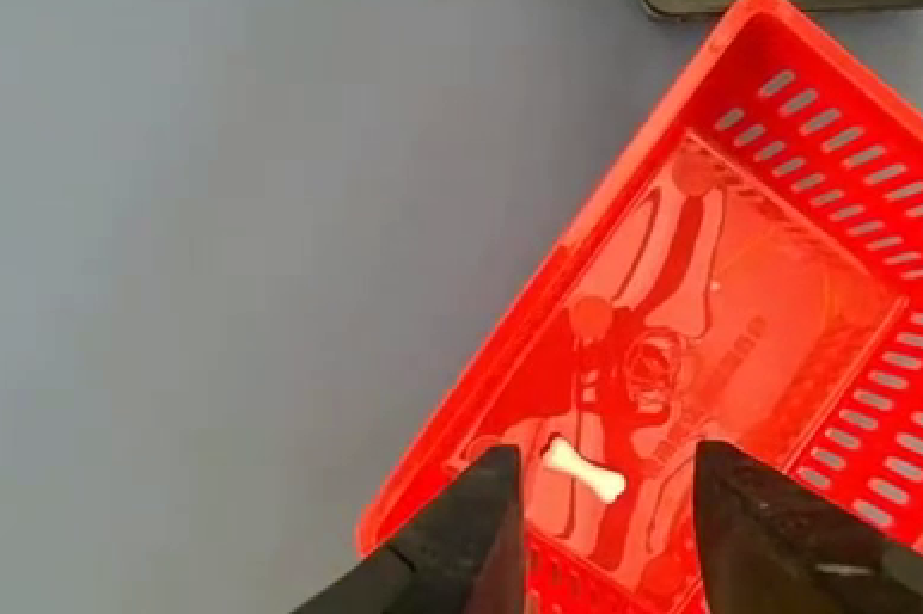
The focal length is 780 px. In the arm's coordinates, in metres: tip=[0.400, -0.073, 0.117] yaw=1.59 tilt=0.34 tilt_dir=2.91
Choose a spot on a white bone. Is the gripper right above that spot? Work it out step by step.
White bone: pixel (589, 479)
Going straight down, the gripper lands at: (531, 413)
Offset right in the image ≈ 0.017 m
Offset up in the image ≈ -0.018 m
Image right, in the arm's axes = (cos(yaw), sin(yaw)) = (cos(1.59), sin(1.59)) = (-0.019, 1.000)
Image up, in the arm's axes = (-sin(yaw), cos(yaw)) = (-1.000, -0.019)
Move = offset right × image right + offset up × image up = 0.017 × (-0.019, 1.000) + (-0.018) × (-1.000, -0.019) = (0.018, 0.017) m
Goal = tip + move = (0.400, -0.073) + (0.018, 0.017) = (0.418, -0.056) m
Length of the move = √(0.018² + 0.017²) = 0.025 m
Lined up (within 0.02 m)? 0.025 ≥ 0.02, so no
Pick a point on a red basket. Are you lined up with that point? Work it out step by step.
Red basket: pixel (773, 311)
Going straight down, the gripper lands at: (531, 413)
Offset right in the image ≈ 0.073 m
Offset up in the image ≈ 0.031 m
Image right, in the arm's axes = (cos(yaw), sin(yaw)) = (cos(1.59), sin(1.59)) = (-0.019, 1.000)
Image up, in the arm's axes = (-sin(yaw), cos(yaw)) = (-1.000, -0.019)
Move = offset right × image right + offset up × image up = 0.073 × (-0.019, 1.000) + 0.031 × (-1.000, -0.019) = (-0.032, 0.072) m
Goal = tip + move = (0.400, -0.073) + (-0.032, 0.072) = (0.368, -0.001) m
Length of the move = √((-0.032)² + 0.072²) = 0.079 m
Lined up (within 0.02 m)? 0.079 ≥ 0.02, so no
